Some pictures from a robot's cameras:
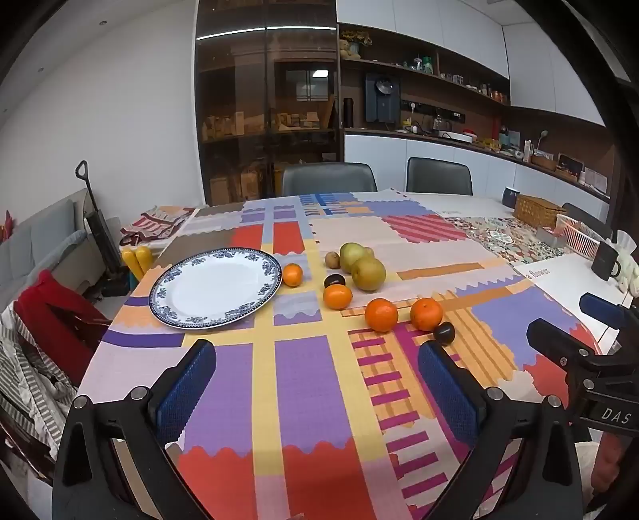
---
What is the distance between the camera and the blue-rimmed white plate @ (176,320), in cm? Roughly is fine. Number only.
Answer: 28
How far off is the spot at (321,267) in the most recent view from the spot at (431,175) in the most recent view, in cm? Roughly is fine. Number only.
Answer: 93
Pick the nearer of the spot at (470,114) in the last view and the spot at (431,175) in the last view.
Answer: spot at (431,175) in the last view
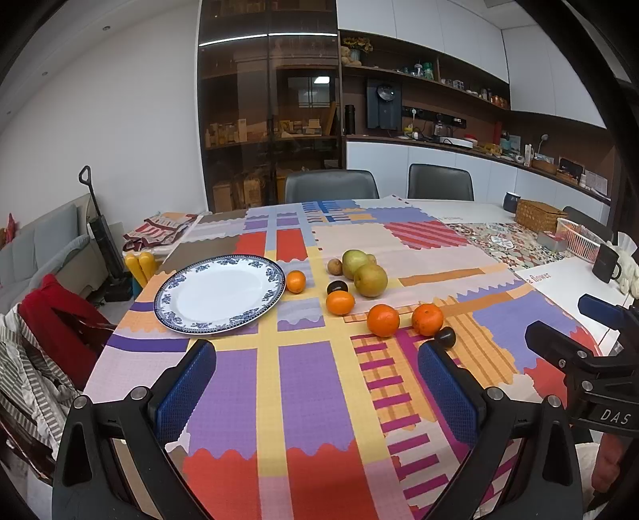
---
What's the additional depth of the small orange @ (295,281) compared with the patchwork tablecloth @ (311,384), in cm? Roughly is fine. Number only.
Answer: 13
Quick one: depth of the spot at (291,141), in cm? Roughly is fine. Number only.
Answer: 131
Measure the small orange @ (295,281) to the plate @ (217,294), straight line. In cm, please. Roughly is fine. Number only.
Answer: 13
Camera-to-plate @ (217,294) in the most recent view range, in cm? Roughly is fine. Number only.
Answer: 36
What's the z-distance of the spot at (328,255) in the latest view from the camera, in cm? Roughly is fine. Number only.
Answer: 48
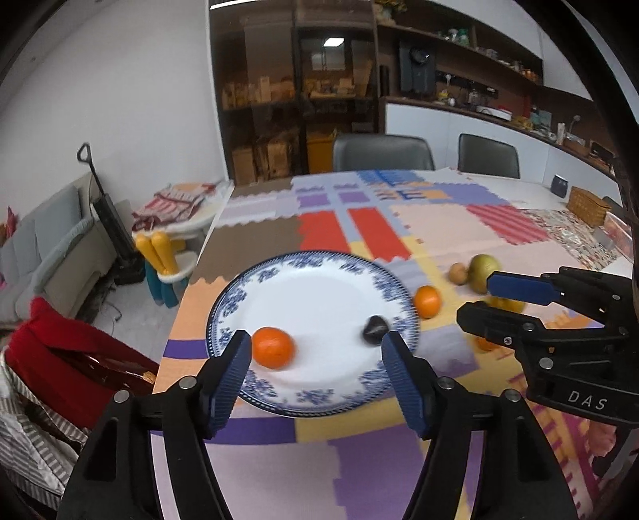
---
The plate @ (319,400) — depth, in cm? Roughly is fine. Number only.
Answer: 18
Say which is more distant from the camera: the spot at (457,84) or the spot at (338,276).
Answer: spot at (457,84)
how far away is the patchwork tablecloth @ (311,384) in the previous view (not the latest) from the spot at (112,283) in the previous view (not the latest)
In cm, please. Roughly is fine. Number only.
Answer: 224
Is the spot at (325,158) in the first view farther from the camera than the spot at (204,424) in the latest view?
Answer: yes
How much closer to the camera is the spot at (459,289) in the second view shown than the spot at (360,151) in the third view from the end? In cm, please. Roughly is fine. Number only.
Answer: 88
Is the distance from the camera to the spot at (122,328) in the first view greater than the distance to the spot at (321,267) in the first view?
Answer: no
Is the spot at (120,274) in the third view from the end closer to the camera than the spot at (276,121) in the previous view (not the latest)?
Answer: no
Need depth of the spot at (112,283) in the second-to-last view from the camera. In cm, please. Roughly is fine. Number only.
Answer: 159
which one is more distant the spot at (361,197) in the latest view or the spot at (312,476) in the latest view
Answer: spot at (361,197) in the latest view
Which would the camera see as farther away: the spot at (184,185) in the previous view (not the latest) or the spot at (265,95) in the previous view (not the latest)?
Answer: spot at (184,185) in the previous view (not the latest)
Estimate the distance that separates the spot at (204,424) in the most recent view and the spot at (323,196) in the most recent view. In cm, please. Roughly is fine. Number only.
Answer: 51
